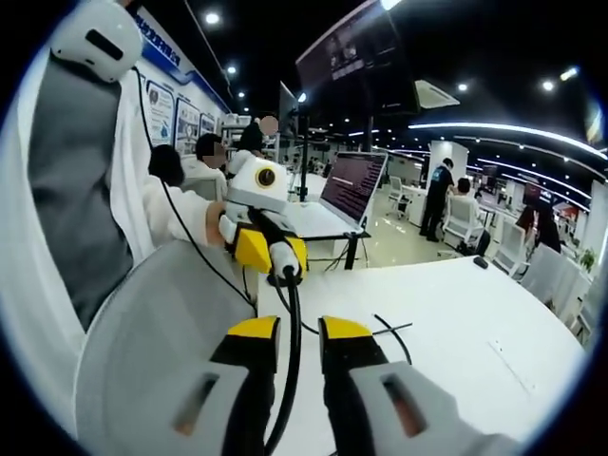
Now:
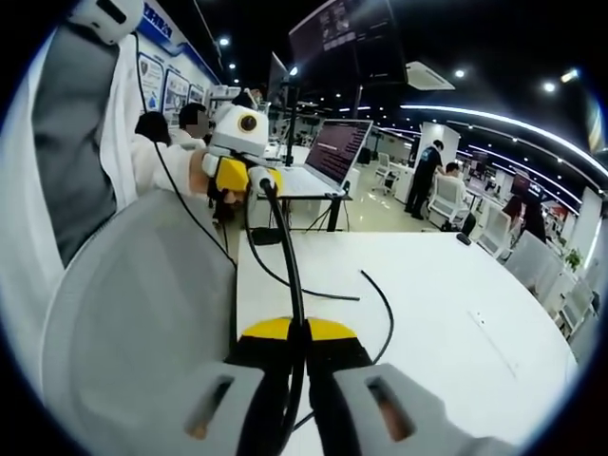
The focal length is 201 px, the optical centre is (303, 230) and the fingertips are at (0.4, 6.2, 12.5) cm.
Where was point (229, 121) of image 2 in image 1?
[246, 174]
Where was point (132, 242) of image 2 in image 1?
[151, 298]
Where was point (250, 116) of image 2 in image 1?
[267, 169]
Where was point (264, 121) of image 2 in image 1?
[282, 174]
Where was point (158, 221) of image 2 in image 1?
[176, 272]
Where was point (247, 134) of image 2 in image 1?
[265, 189]
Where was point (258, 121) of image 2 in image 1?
[277, 174]
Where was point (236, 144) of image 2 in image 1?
[254, 200]
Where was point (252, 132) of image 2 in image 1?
[270, 187]
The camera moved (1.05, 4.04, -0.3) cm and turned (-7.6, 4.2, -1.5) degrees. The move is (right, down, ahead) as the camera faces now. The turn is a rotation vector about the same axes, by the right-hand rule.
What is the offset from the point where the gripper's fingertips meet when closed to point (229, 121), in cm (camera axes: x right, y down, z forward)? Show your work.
Same point in image 1: (246, 174)
Lens distortion: too large to triangulate
Estimated depth ≈ 21.2 cm
Right of the camera ≈ -9.3 cm
Down from the camera ≈ -13.6 cm
Offset = (right, down, depth) - fingertips = (-9.3, -13.6, 21.2) - (0.4, 6.2, 12.5) = (-9.7, -19.8, 8.7) cm
Between the fingers? no
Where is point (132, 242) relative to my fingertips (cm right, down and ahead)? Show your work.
Same point in image 1: (151, 298)
Lens distortion: too large to triangulate
Estimated depth ≈ 18.3 cm
Right of the camera ≈ -21.5 cm
Down from the camera ≈ 1.6 cm
Offset = (right, down, depth) - fingertips = (-21.5, 1.6, 18.3) - (0.4, 6.2, 12.5) = (-21.9, -4.6, 5.8) cm
Between the fingers? no
